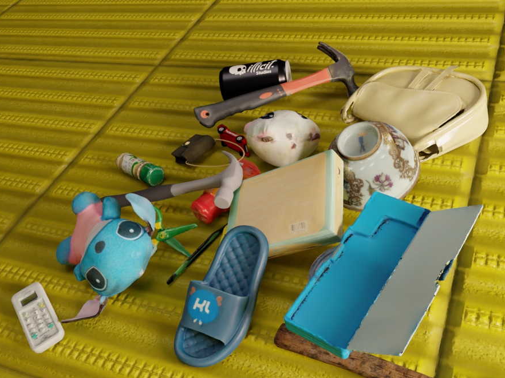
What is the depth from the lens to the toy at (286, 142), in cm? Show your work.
Edge pixels: (245, 136), (320, 136)
Real size across the view ≈ 14.0 cm
Size in the image = 320 - 245 = 75 px
Focal length ≈ 530 px
Depth = focal length · real size / size in the image = 530 · 14.0 / 75 = 98.9 cm
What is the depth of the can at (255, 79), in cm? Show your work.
Edge pixels: (219, 85), (289, 64)
Real size across the view ≈ 15.6 cm
Size in the image = √((289 - 219)² + (85 - 64)²) = 73 px
Depth = focal length · real size / size in the image = 530 · 15.6 / 73 = 113.3 cm
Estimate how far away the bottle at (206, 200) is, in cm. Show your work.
Edge pixels: (196, 217), (255, 164)
Real size across the view ≈ 14.0 cm
Size in the image = √((255 - 196)² + (217 - 164)²) = 79 px
Depth = focal length · real size / size in the image = 530 · 14.0 / 79 = 93.9 cm
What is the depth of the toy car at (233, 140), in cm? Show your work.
Edge pixels: (217, 126), (249, 155)
Real size across the view ≈ 8.4 cm
Size in the image = √((249 - 217)² + (155 - 126)²) = 43 px
Depth = focal length · real size / size in the image = 530 · 8.4 / 43 = 103.5 cm
